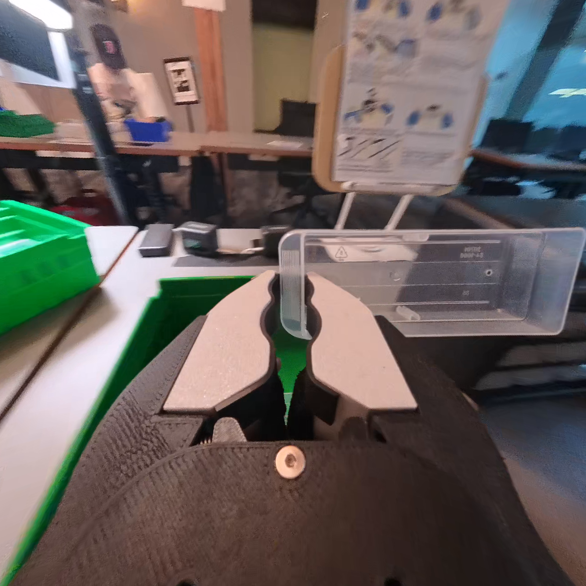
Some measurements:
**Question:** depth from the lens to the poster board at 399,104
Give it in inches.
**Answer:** About 19in.

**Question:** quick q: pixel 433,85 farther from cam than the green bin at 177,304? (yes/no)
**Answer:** Yes.

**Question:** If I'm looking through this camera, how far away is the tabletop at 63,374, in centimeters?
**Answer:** About 30cm.

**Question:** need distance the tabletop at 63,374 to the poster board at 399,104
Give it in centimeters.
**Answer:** About 69cm.

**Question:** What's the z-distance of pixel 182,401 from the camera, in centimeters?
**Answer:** About 6cm.

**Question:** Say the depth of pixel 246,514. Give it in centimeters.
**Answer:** About 4cm.

